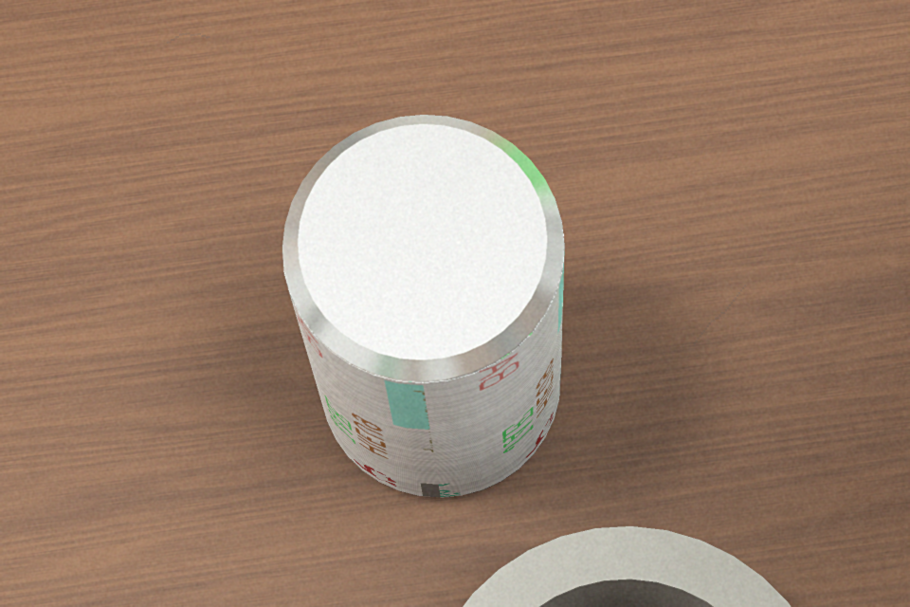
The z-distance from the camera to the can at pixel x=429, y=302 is 60 cm.
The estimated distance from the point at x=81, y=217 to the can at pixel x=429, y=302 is 17 cm.
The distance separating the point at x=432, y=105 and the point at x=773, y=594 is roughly 18 cm.
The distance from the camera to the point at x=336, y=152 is 61 cm.
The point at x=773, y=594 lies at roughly 65 cm from the camera.
